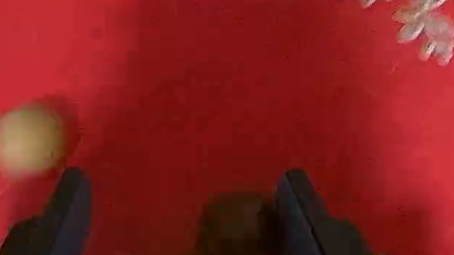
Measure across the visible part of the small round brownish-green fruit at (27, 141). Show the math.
True size ≈ 2.2 cm
Edges: (19, 107), (36, 175)
Size in the image = √((36 - 19)² + (175 - 107)²) = 70 px
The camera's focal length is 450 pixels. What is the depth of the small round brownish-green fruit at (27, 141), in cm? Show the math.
Distance = focal length × true size / size in the image = 450 × 2.2 / 70 = 14.1 cm
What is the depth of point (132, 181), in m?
0.139
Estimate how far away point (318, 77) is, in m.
0.145
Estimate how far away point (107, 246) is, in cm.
12.9
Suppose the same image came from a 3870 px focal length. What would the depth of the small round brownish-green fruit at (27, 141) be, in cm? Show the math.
Distance = focal length × true size / size in the image = 3870 × 2.2 / 70 = 121.6 cm
